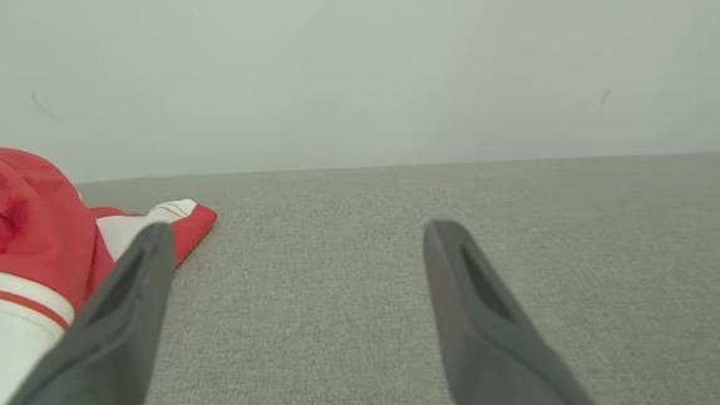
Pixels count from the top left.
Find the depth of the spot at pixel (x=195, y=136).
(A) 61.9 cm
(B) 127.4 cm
A

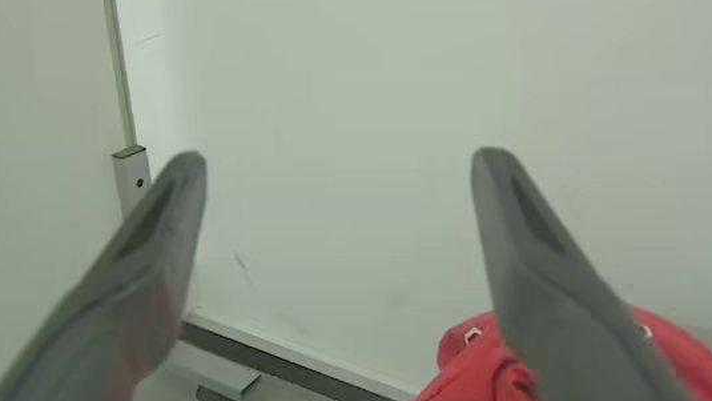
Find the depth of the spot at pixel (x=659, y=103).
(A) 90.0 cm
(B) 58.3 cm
B

